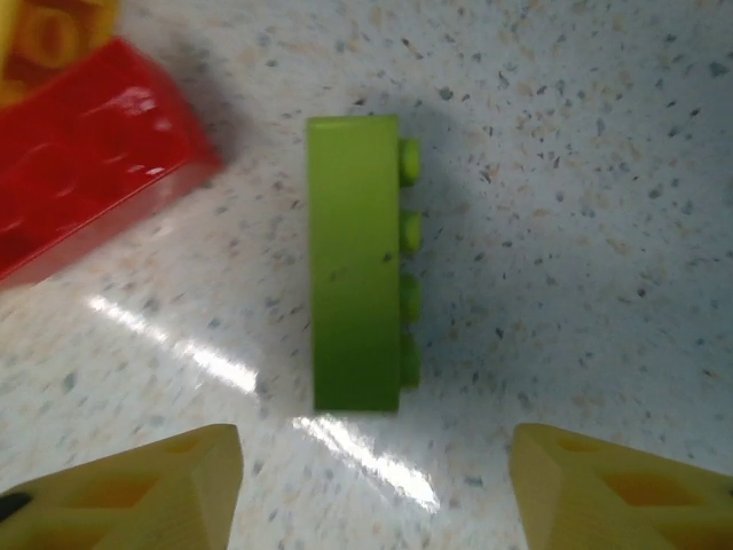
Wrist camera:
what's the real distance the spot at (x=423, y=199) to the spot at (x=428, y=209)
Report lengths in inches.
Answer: 0.1 inches
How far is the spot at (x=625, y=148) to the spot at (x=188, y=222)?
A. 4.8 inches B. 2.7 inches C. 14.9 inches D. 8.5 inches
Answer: A. 4.8 inches
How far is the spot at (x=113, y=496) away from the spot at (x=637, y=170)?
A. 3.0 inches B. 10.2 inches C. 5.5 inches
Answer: C. 5.5 inches
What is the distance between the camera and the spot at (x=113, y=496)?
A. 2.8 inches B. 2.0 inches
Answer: A. 2.8 inches
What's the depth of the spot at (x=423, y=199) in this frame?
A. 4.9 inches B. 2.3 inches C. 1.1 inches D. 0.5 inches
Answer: A. 4.9 inches
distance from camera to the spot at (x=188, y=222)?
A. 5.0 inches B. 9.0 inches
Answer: A. 5.0 inches
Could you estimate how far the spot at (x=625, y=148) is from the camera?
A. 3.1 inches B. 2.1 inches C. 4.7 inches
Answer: C. 4.7 inches
